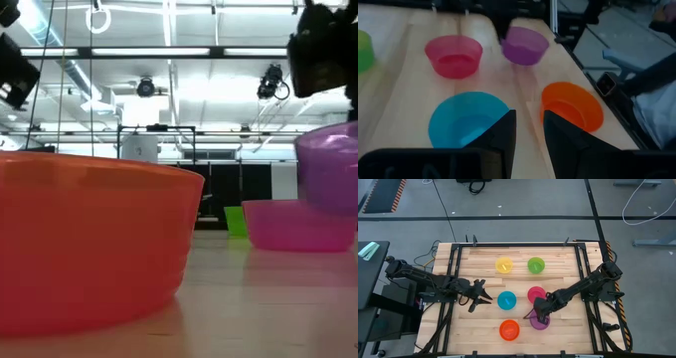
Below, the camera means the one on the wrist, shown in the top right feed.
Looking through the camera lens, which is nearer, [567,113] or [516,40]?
[567,113]

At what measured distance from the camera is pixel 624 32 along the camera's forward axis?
273.5 centimetres

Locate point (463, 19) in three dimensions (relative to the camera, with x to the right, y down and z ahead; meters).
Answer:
(-0.186, -0.244, 0.545)

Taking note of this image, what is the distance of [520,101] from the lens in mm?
335

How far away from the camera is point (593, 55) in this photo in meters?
2.033

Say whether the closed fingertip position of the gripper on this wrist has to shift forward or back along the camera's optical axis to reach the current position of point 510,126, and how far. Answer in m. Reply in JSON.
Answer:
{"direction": "back", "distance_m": 0.029}

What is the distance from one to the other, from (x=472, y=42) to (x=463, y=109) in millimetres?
188

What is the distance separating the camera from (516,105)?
0.327m

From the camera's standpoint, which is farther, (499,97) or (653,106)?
(653,106)

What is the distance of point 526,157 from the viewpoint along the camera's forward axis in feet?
0.841

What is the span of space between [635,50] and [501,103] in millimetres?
2741

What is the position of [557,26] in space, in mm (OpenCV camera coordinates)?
(152, -246, 610)

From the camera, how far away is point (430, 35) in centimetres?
44.3

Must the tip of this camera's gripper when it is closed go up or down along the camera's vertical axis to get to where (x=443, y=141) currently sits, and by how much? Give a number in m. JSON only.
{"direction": "down", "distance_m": 0.057}

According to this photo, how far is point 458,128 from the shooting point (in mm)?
265

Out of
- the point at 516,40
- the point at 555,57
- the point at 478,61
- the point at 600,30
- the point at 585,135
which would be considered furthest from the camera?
the point at 600,30

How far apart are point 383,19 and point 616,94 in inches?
25.52

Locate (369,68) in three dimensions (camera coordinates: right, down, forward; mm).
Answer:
(-291, -44, 313)

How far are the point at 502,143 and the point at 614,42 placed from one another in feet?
9.101

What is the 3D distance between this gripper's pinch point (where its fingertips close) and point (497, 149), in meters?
0.054

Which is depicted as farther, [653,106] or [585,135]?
[653,106]

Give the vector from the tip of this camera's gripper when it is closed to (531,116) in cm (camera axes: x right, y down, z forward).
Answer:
(1.5, 2.9, 20.5)

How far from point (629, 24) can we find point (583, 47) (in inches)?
68.68

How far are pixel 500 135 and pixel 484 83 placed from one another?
289 millimetres

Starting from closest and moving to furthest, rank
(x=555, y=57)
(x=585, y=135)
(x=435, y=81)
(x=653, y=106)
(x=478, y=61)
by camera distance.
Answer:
(x=585, y=135)
(x=435, y=81)
(x=478, y=61)
(x=555, y=57)
(x=653, y=106)

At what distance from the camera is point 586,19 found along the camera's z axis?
729 millimetres

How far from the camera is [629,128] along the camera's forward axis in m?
0.338
